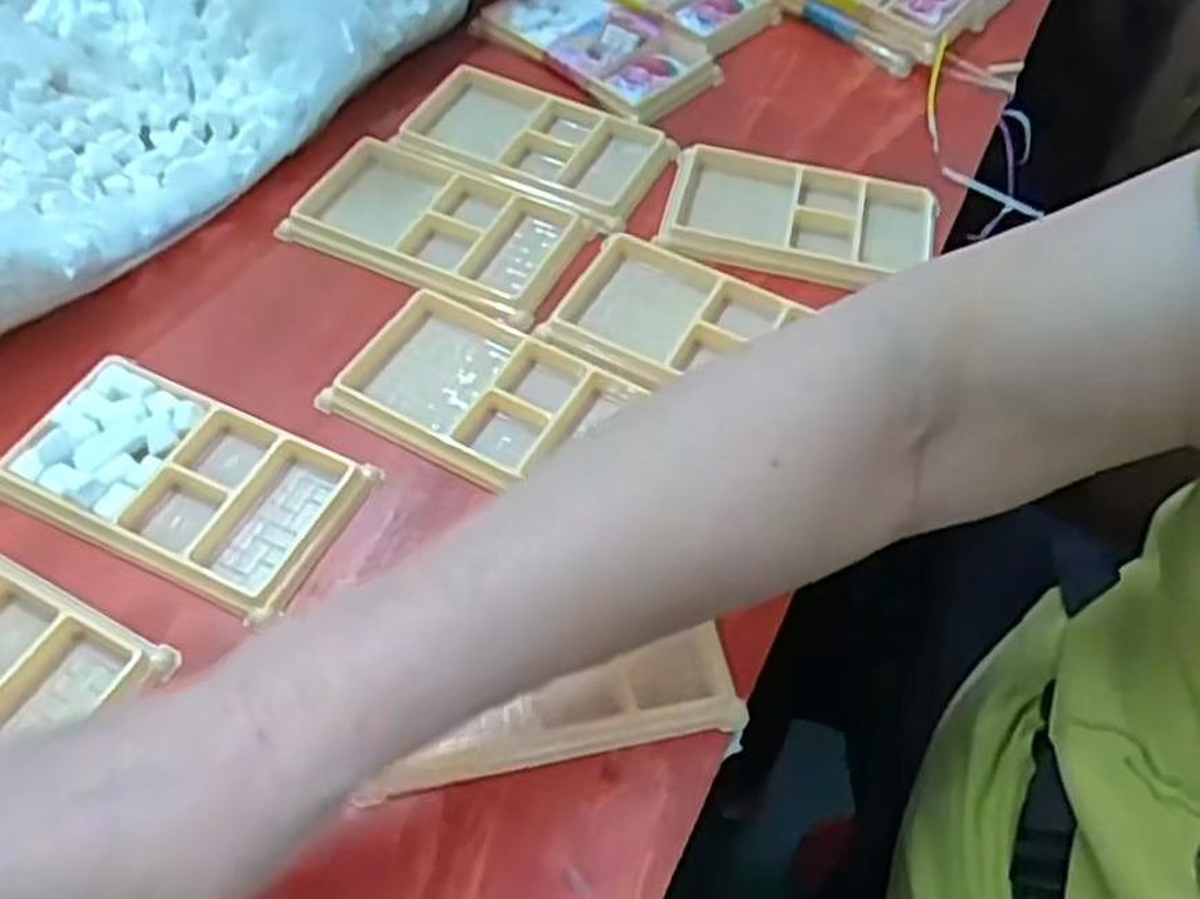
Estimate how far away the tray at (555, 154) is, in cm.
53.0
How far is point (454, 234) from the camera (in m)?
0.485
